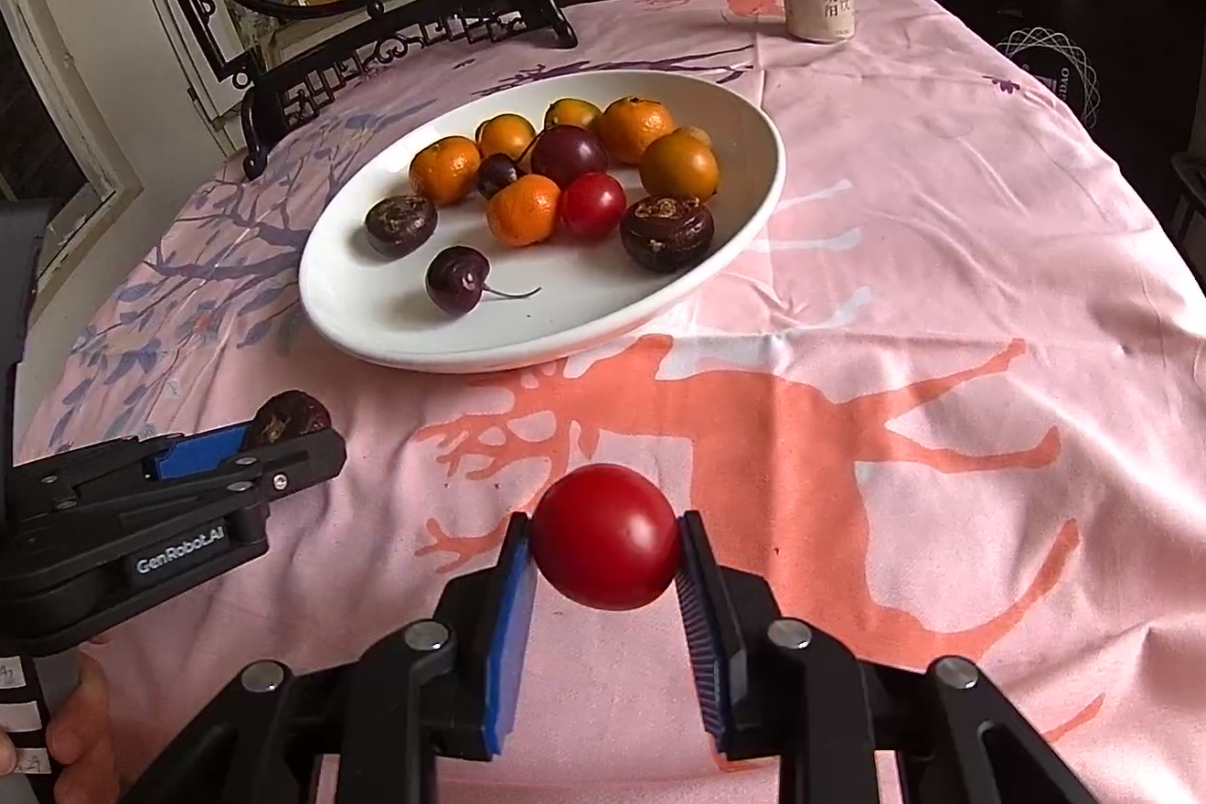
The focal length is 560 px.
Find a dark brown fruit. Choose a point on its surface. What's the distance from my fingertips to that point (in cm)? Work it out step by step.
Where the fingertips would meet: at (614, 542), depth ≈ 12.9 cm
Dark brown fruit: at (665, 233), depth ≈ 22.6 cm
Ahead = object depth − fingertip depth = 22.6 − 12.9 = 9.7 cm
Right of the fingertips ≈ 2.2 cm
Down from the fingertips ≈ -10.0 cm
Distance = √(ahead² + right² + down²) = √(9.7² + 2.2² + (-10.0)²) = 14.1 cm
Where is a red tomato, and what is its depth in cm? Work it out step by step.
Position in the image: (604, 530)
Edge pixels: (531, 537), (677, 537)
Apparent size = 677 − 531 = 146 px
Physical size ≈ 3.0 cm
Depth = focal length × physical size / apparent size = 560 × 3.0 / 146 = 11.5 cm
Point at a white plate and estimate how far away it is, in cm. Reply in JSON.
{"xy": [370, 303], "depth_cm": 26.5}
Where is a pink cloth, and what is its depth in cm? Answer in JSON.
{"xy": [965, 406], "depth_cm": 17.2}
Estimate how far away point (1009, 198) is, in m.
0.23
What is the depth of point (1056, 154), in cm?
24.2
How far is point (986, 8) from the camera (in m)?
1.60
